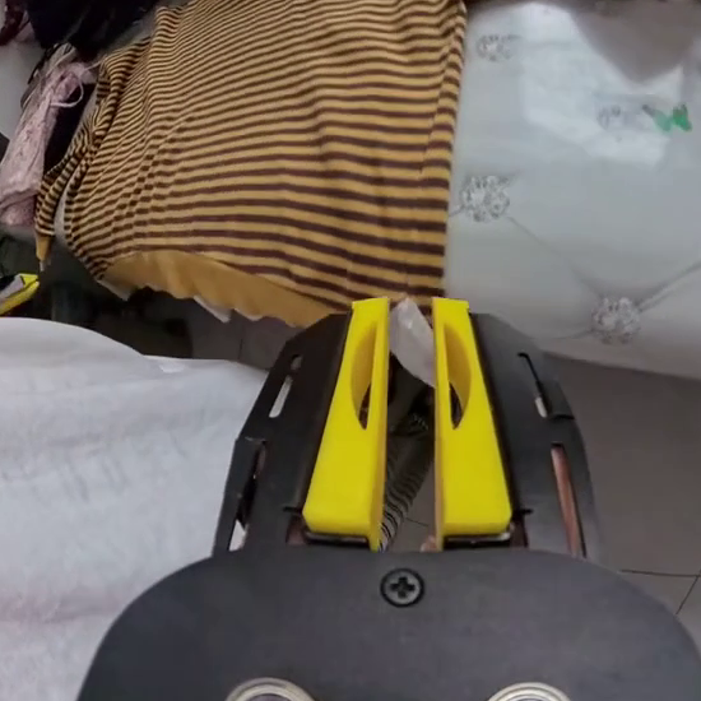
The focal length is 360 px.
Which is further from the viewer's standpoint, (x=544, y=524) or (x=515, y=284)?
(x=515, y=284)

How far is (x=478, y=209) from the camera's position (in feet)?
0.599

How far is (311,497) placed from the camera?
67mm

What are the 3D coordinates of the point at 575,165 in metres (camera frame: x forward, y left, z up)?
(0.158, -0.126, 0.102)

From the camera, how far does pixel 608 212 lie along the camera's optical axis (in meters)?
0.152

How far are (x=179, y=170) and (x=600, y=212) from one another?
34.4 centimetres

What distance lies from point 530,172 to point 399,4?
18.5 centimetres

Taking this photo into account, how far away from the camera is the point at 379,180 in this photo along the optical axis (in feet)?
0.662

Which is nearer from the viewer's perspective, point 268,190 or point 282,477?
point 282,477

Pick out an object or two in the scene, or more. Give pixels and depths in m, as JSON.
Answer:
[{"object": "sweater", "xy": [284, 120], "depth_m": 0.241}, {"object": "bed", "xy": [669, 198], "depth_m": 0.135}]

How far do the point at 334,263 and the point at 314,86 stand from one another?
0.145m

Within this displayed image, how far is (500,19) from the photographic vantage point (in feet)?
0.563

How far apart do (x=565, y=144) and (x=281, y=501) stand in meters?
0.221

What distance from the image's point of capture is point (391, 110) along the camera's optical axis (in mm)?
199

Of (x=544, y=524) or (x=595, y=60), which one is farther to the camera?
(x=595, y=60)

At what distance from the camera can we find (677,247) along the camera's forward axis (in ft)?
0.446

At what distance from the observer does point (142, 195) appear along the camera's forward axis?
0.315 m

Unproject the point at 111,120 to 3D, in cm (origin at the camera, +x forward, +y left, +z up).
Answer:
(39.2, 36.3, 32.2)
